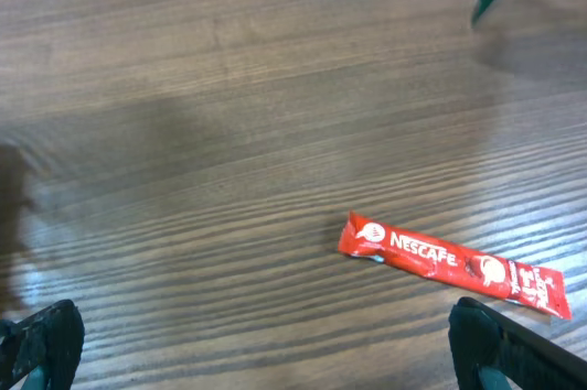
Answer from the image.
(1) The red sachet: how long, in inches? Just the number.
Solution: 6.0
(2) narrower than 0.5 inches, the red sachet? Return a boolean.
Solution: false
